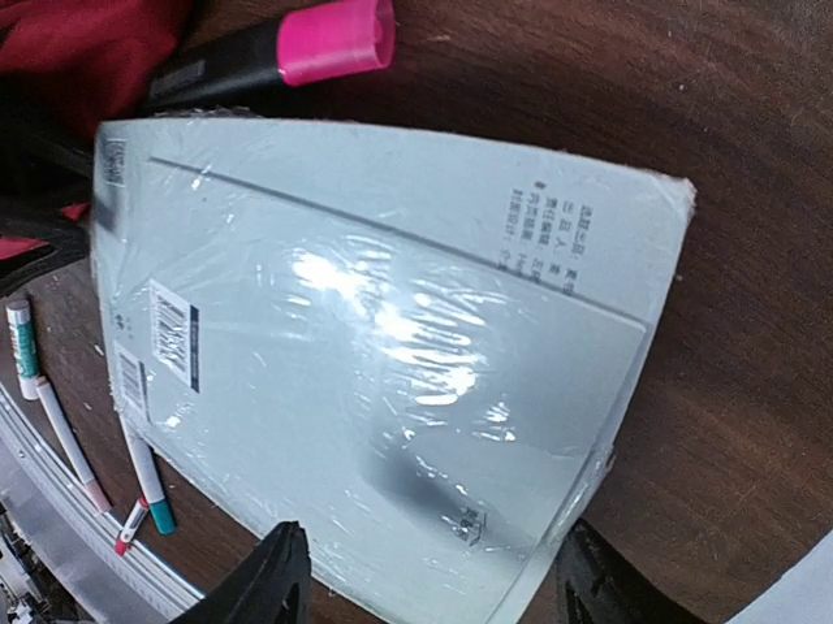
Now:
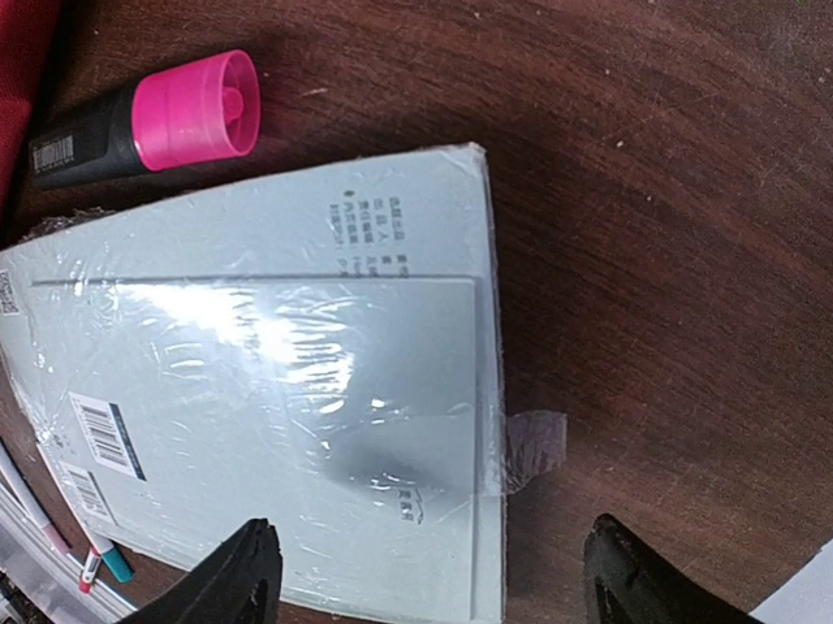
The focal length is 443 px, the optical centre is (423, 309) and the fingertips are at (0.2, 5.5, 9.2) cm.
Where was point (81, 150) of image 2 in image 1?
[212, 71]
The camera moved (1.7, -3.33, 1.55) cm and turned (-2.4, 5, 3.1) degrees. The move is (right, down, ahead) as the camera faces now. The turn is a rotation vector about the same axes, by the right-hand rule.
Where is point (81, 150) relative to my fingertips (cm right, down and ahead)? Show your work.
Same point in image 1: (212, 71)
Lens distortion: too large to triangulate
Depth by eye ≈ 10.0 cm
Right of the camera ≈ -10.4 cm
Down from the camera ≈ -4.8 cm
From the fingertips = (right, down, depth) - fingertips = (-10.4, -4.8, 10.0) - (0.2, 5.5, 9.2) = (-10.6, -10.3, 0.8) cm
Would closing now pinch that exact spot? no
